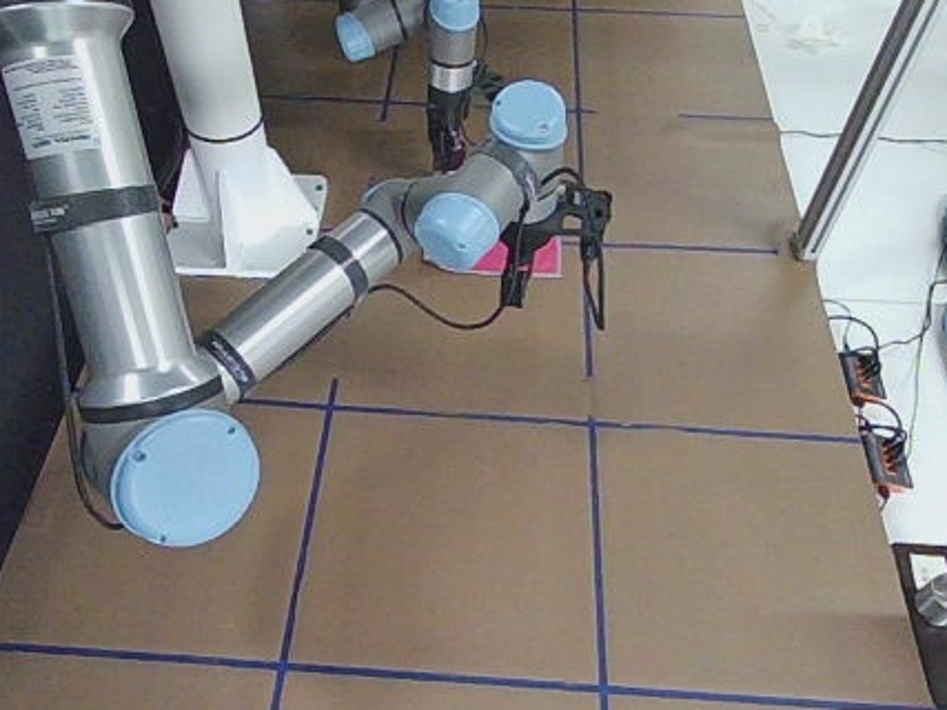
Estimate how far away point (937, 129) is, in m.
1.85
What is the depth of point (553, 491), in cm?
117.2
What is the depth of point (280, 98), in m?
1.71
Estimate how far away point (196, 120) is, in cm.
125.0
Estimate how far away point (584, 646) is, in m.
1.04
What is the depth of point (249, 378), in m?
0.83
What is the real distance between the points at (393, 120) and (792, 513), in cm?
109.9
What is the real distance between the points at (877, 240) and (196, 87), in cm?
130.3
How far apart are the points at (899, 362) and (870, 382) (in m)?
0.12
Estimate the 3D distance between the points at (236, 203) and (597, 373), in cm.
65.5
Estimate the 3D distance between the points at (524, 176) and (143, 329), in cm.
40.8
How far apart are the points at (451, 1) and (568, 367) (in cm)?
59.1
